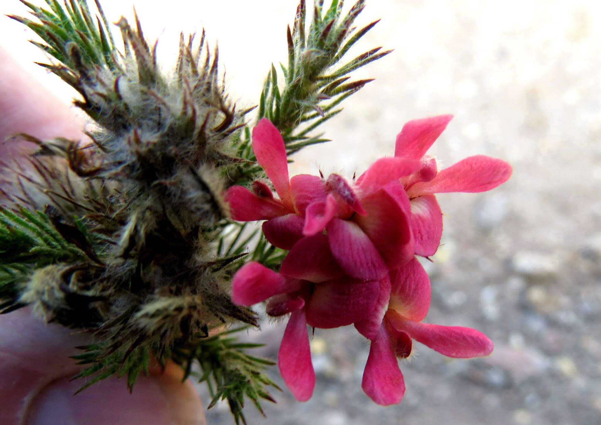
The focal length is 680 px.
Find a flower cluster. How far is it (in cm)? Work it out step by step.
Position in the image: (357, 252)
Edges: (307, 398), (408, 122)
Size in pixels = √((408 - 307)² + (398 - 122)²) = 294 px
Real size ≈ 3.3 cm
Distance = focal length · real size / size in pixels = 680 · 3.3 / 294 = 7.6 cm
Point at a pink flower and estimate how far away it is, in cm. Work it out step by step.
Position in the image: (332, 208)
Edges: (232, 186), (411, 237)
Size in pixels = √((411 - 232)² + (237 - 186)²) = 186 px
Real size ≈ 2.1 cm
Distance = focal length · real size / size in pixels = 680 · 2.1 / 186 = 7.7 cm
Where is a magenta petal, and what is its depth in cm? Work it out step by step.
Position in the image: (466, 176)
Edges: (407, 191), (511, 165)
Size in pixels = √((511 - 407)² + (191 - 165)²) = 107 px
Real size ≈ 1.3 cm
Distance = focal length · real size / size in pixels = 680 · 1.3 / 107 = 8.3 cm
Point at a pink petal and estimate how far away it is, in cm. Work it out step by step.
Position in the image: (445, 337)
Edges: (387, 318), (491, 350)
Size in pixels = √((491 - 387)² + (350 - 318)²) = 109 px
Real size ≈ 1.3 cm
Distance = focal length · real size / size in pixels = 680 · 1.3 / 109 = 8.1 cm
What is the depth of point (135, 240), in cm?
7.6
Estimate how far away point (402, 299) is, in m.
0.079
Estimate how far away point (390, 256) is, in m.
0.074
